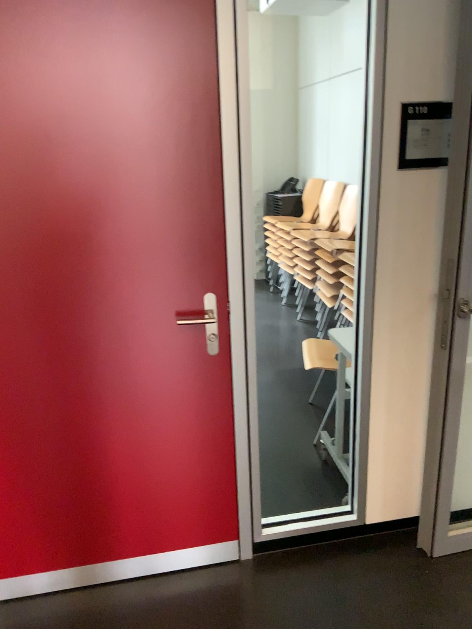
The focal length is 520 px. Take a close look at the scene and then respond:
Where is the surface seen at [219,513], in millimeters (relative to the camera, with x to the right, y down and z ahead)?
(-63, 808, 2055)

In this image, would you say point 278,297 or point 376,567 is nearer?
point 376,567

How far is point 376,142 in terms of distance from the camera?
67.8 inches

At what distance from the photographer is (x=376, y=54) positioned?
166 centimetres

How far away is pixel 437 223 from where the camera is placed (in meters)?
1.86

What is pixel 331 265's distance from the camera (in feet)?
12.0

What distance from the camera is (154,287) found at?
1.73m

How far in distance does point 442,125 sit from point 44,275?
54.7 inches

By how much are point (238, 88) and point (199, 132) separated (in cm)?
18

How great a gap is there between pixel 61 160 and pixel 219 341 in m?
0.78

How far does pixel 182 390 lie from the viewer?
1.87 m

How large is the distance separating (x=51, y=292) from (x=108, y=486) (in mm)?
754

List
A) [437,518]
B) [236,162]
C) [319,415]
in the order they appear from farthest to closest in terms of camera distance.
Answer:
[319,415], [437,518], [236,162]

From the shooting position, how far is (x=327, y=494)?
2473mm

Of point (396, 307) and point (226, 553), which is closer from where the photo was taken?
point (396, 307)

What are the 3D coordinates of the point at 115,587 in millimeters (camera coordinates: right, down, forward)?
(-457, 1070, 2006)

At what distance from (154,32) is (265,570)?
6.37 ft

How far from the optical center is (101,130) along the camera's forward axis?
1.56 metres

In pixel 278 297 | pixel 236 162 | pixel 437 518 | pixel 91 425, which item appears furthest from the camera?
pixel 278 297

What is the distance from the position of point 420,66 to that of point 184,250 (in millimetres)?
966

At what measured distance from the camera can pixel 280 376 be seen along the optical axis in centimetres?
367

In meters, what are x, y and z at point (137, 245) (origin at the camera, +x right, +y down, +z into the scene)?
(-0.31, -0.20, 1.68)

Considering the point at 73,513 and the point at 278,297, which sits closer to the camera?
the point at 73,513
